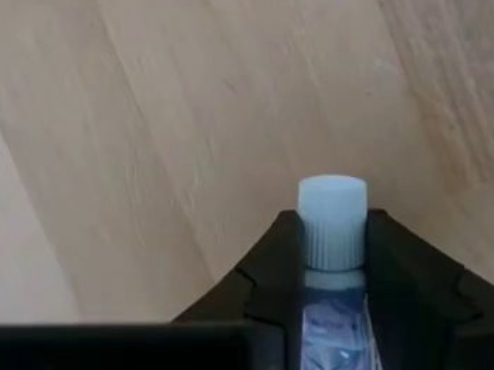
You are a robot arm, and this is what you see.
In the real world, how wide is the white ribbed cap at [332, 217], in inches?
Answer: 0.5 in.
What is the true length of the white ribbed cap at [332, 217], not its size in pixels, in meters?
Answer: 0.021 m.
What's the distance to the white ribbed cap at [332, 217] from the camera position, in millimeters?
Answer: 94 mm.
